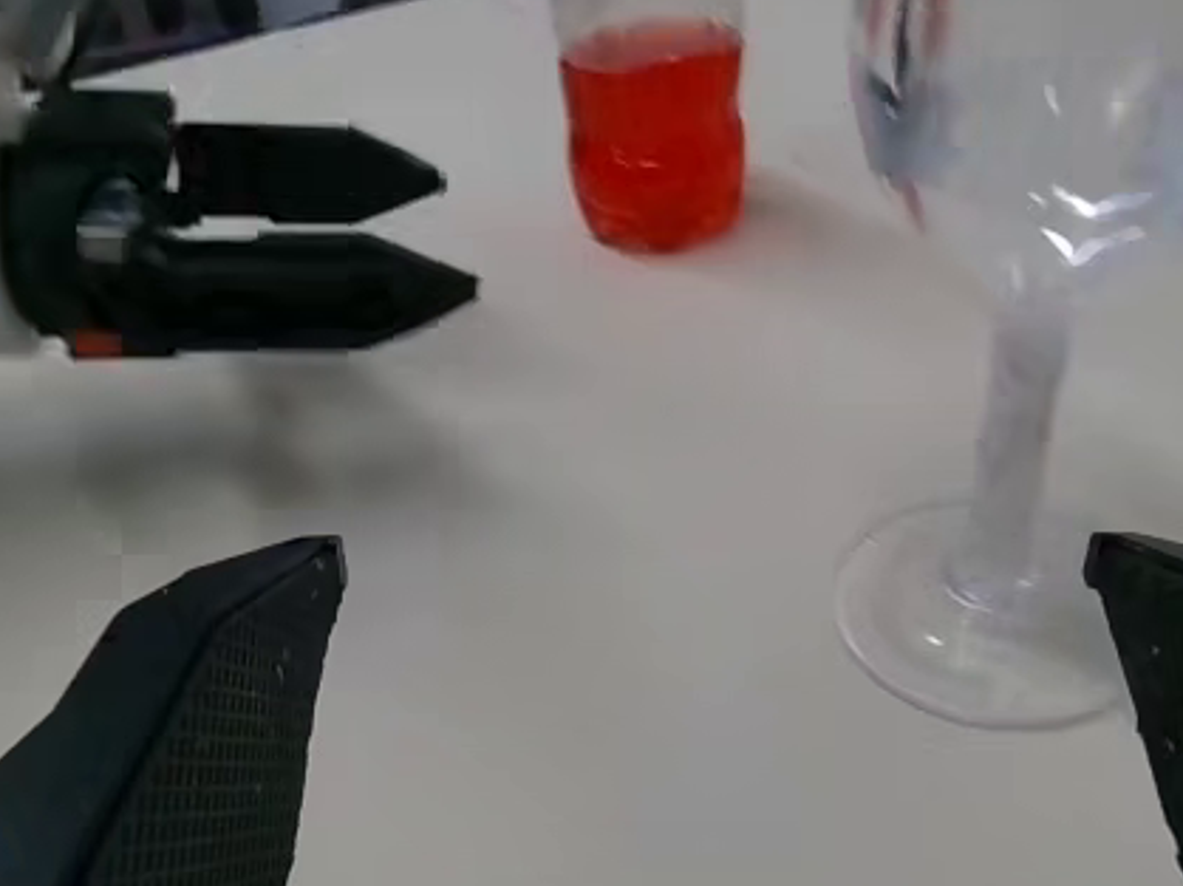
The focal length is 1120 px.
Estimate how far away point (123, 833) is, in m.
0.060
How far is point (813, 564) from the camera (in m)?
0.271
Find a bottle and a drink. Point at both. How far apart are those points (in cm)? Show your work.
Bottle: at (649, 4), depth ≈ 35.4 cm
Drink: at (655, 83), depth ≈ 36.7 cm
Offset across the image ≈ 2.1 cm
Depth offset = 36.7 − 35.4 = 1.3 cm
Distance = √(offset across the image² + depth offset²) = √(2.1² + 1.3²) = 2.5 cm
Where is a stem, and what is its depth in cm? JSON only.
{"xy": [994, 556], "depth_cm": 23.9}
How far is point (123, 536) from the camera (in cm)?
31.0
